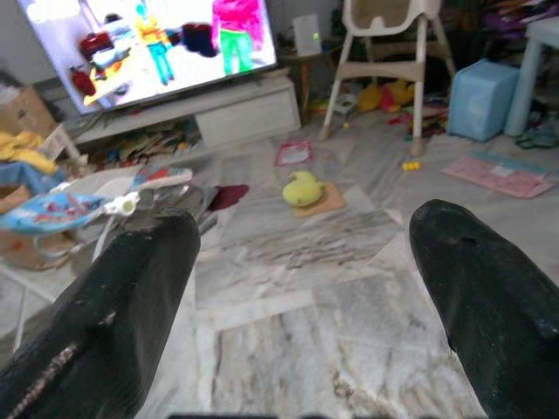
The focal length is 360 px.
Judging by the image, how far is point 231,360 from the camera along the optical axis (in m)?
0.984

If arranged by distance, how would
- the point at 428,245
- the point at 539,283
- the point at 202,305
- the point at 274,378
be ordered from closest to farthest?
the point at 539,283
the point at 428,245
the point at 274,378
the point at 202,305

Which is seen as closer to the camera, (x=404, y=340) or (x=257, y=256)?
(x=404, y=340)

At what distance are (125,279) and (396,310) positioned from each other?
1.039m

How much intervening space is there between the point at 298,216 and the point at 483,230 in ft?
4.412

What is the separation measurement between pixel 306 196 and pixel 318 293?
453 mm

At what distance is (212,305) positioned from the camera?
1149 mm

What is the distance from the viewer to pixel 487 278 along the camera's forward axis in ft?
0.219

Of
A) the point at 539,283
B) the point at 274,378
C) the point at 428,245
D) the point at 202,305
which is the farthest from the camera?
the point at 202,305

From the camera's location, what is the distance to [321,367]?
91.4 cm

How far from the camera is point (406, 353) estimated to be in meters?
0.897

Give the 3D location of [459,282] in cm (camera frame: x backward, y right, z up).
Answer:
(-7.5, 3.8, -1.6)

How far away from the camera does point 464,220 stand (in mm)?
86

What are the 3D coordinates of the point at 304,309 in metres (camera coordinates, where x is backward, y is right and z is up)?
(-1.066, 0.071, -0.303)

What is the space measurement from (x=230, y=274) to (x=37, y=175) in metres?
0.921

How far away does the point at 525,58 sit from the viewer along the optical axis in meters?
1.400

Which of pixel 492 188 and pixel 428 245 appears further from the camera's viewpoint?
pixel 492 188

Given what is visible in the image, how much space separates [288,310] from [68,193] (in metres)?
0.985

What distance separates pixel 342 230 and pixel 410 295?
1.182ft

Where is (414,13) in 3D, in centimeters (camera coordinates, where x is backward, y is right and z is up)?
(-148.7, 56.0, 81.4)

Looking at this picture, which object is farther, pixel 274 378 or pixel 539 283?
pixel 274 378

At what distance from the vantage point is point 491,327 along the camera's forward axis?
6.6 centimetres

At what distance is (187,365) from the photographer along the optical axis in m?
0.997
